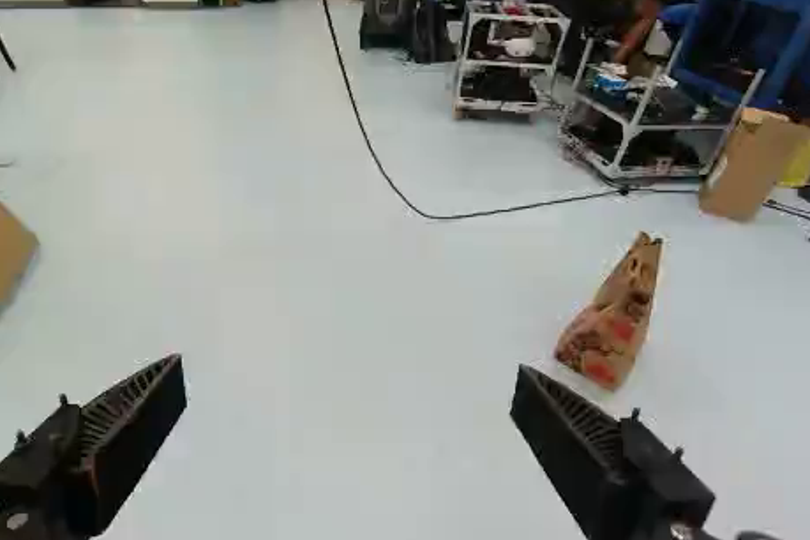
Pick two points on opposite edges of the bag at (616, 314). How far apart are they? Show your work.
Real size: about 43.9 cm
Opposite edges: (582, 374), (661, 240)
Apparent size = sqrt((661 - 582)^2 + (374 - 240)^2) = 156 px
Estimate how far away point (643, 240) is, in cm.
119.3
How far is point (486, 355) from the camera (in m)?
1.312
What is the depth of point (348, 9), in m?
5.740
